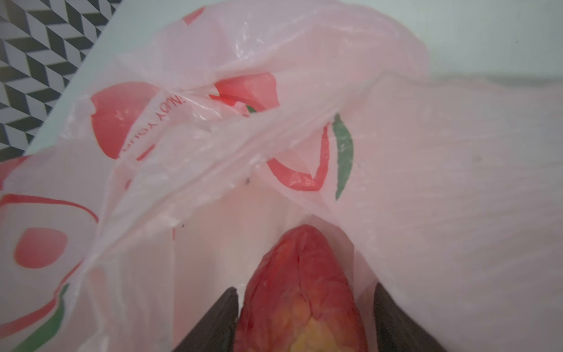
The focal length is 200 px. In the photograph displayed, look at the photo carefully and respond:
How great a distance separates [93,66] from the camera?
319 mm

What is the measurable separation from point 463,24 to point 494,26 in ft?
0.052

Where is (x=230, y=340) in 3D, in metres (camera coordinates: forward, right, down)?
(0.075, -0.019, 0.057)

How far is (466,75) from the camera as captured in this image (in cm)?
11.6

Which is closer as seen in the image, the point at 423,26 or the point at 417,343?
the point at 417,343

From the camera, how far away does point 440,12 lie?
0.135 m

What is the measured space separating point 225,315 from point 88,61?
437 millimetres

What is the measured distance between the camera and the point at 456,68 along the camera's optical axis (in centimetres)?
11.9

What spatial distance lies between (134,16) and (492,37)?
17.11 inches

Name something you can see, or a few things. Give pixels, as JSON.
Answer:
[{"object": "red strawberry", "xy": [301, 293]}]

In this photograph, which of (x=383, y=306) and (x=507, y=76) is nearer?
(x=383, y=306)

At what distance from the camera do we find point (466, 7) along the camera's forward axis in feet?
0.427

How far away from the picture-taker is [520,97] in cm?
10.4

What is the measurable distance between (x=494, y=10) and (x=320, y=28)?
126 millimetres

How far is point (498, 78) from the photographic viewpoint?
0.110 m

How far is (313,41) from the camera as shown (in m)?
0.091

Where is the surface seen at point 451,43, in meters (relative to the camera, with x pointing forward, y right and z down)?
(0.125, 0.108, -0.079)
